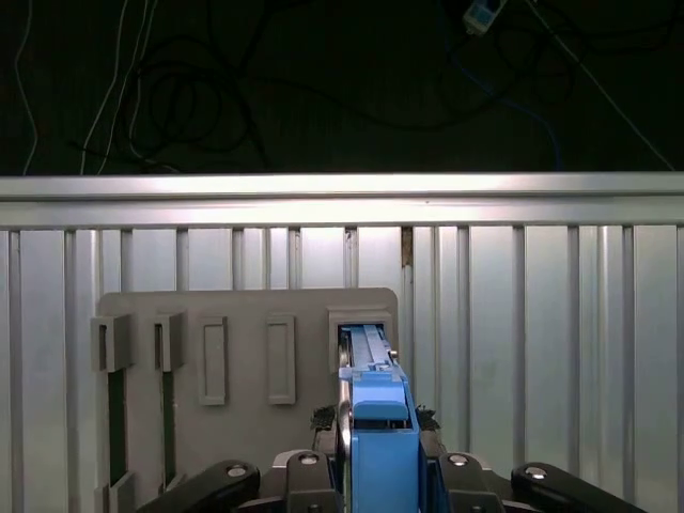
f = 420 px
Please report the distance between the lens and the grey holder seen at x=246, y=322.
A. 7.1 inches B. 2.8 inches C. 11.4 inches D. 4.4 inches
C
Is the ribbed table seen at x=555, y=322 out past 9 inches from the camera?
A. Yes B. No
A
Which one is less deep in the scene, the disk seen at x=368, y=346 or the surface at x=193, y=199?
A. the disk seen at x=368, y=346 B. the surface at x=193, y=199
A
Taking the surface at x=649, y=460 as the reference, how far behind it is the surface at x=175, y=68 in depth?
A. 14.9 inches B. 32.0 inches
B
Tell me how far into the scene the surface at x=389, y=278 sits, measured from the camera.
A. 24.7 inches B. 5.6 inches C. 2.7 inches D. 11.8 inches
D
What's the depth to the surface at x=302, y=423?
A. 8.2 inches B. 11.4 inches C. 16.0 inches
B
